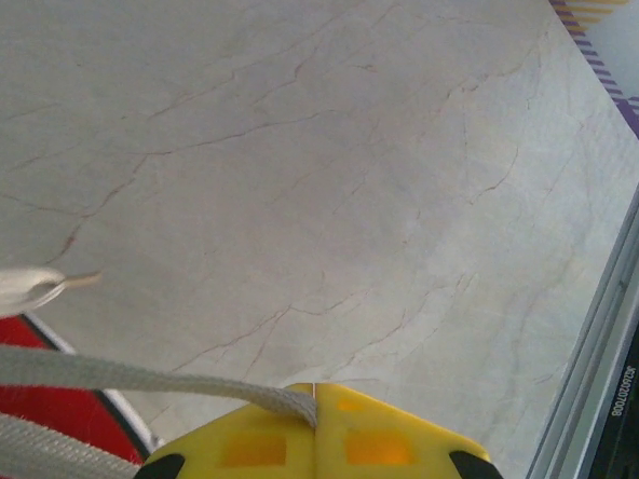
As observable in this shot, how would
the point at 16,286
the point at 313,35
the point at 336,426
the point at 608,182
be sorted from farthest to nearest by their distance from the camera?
the point at 608,182, the point at 313,35, the point at 16,286, the point at 336,426

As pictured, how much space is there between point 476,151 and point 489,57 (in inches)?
3.53

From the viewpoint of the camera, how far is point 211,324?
0.548 feet

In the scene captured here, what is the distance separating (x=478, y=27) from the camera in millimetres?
324

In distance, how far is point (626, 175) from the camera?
38.9 centimetres

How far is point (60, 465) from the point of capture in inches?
4.44

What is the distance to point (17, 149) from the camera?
14.8cm

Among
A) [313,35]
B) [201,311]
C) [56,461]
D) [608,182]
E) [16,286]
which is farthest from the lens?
[608,182]

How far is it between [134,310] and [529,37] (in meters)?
0.376

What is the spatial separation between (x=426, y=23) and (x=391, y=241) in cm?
16.7

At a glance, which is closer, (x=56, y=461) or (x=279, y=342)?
(x=56, y=461)

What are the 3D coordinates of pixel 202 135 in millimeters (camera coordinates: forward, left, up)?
(186, 51, 46)

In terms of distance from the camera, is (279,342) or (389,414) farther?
(279,342)

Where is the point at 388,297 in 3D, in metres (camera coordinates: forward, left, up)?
(0.215, -0.035, -0.029)

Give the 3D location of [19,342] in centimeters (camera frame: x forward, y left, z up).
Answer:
(12.8, 9.3, -3.2)

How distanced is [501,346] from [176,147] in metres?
0.208

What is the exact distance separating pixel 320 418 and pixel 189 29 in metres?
0.188

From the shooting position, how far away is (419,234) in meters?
0.237

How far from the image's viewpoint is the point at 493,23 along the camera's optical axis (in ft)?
1.105

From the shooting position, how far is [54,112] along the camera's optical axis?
0.157m

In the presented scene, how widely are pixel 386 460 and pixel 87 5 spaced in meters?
0.201

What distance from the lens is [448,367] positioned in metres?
0.224

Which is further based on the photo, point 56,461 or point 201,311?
point 201,311
